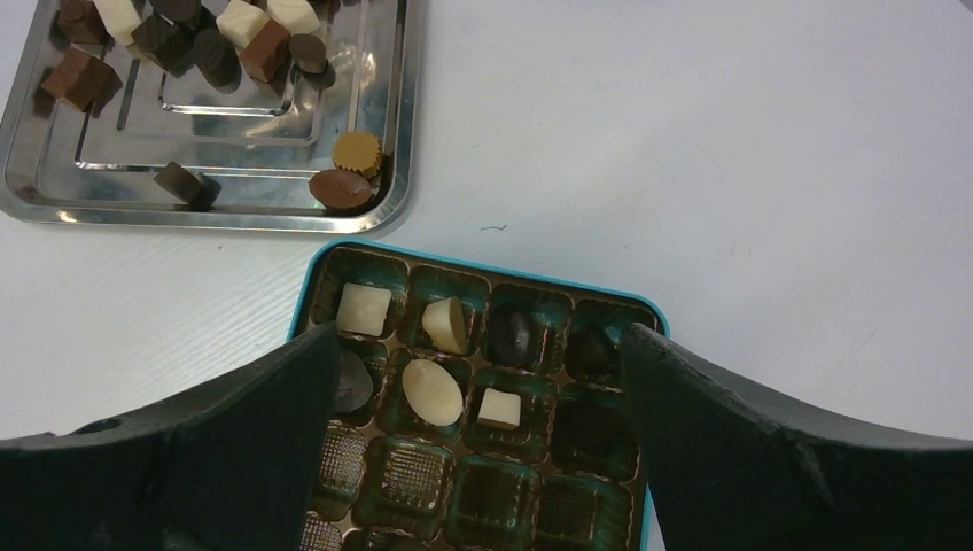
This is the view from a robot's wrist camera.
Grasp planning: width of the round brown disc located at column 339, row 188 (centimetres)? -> approximately 2.4 cm
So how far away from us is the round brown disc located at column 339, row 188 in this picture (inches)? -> approximately 11.8 in
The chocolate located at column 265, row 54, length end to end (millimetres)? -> approximately 37 mm
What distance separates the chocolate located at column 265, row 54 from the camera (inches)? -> approximately 12.5 in
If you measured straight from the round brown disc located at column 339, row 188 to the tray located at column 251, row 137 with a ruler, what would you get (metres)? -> approximately 0.080 m
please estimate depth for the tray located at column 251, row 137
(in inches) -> approximately 12.8 in
